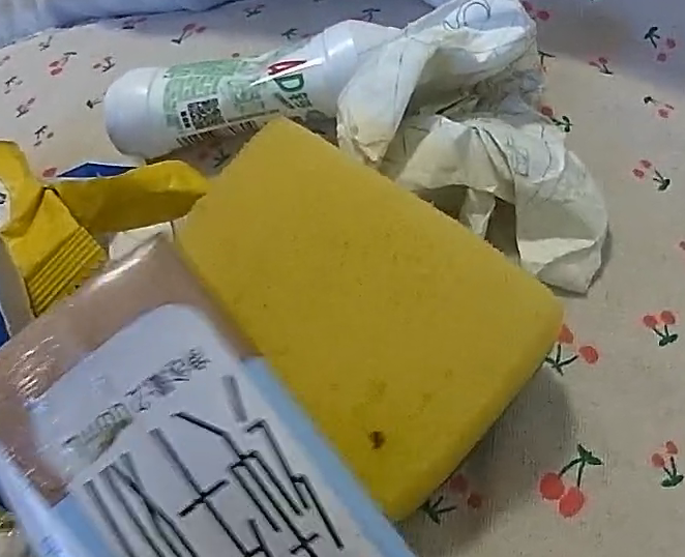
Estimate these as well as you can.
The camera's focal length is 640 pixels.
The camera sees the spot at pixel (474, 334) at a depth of 12 cm.
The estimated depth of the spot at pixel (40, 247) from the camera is 16 cm.
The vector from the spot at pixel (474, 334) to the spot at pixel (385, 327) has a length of 2 cm.
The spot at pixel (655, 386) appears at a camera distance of 15 cm.
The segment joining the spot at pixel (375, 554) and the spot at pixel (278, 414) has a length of 3 cm.
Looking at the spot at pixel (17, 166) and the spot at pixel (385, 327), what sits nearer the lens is the spot at pixel (385, 327).
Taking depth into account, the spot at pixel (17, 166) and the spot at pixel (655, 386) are 21 cm apart.
